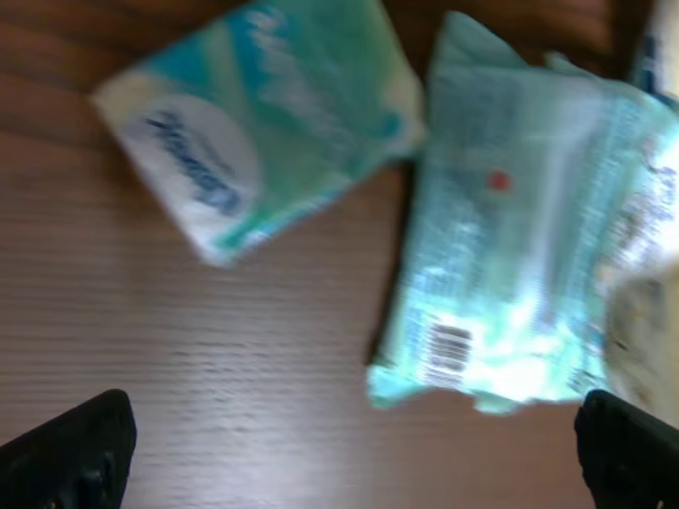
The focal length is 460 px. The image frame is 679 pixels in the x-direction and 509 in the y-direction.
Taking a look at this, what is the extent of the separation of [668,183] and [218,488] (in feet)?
0.611

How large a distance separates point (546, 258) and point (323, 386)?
89 mm

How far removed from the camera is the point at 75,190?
136 millimetres

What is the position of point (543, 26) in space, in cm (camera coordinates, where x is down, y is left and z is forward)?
(-7.7, -6.9, 15.3)

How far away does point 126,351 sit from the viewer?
15.1 centimetres

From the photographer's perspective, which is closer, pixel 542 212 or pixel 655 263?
pixel 542 212

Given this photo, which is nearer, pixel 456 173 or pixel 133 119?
pixel 133 119

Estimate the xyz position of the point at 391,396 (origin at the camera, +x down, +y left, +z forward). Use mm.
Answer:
(51, -18, 163)

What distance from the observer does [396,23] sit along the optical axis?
143 millimetres

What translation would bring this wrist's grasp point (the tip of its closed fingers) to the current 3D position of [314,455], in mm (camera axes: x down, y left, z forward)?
(43, 11, 80)

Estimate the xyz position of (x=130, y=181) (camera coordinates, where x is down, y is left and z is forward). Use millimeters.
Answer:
(-22, 62, 139)

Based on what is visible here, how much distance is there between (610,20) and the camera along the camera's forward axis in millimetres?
157

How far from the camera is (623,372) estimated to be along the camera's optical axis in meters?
0.152

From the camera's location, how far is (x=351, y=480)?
0.181 meters

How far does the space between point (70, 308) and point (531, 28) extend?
175 mm

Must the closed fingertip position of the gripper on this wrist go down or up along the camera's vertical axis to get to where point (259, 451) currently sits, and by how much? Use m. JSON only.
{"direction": "down", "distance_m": 0.039}

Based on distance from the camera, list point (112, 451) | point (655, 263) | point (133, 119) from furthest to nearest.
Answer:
point (655, 263), point (133, 119), point (112, 451)

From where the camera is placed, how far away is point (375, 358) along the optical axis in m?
0.170

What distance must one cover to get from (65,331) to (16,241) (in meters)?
0.031

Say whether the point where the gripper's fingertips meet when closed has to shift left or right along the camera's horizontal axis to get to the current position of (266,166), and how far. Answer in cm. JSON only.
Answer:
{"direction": "left", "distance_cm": 2.0}

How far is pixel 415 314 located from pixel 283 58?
0.277ft

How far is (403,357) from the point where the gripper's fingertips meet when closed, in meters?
0.060

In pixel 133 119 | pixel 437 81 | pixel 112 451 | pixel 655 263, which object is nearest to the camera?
pixel 112 451

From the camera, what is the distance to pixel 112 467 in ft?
0.290

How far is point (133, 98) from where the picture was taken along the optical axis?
0.112m

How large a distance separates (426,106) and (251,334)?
0.093 metres

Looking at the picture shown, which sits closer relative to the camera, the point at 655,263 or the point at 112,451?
the point at 112,451
